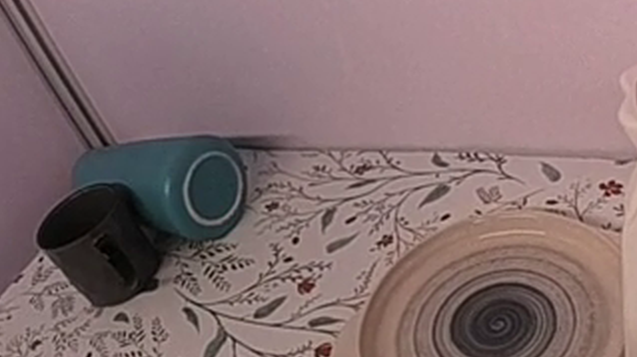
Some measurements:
Prompt: If the dark mug were knocked straight sideways toward the farther of the photo's left and right edges, which edge would it head for, right or left?
A. left
B. right
Response: B

Prompt: If this picture were projected onto a screen, which side would the dark mug be on for the audience in front: left or right?
A. left
B. right
Response: A

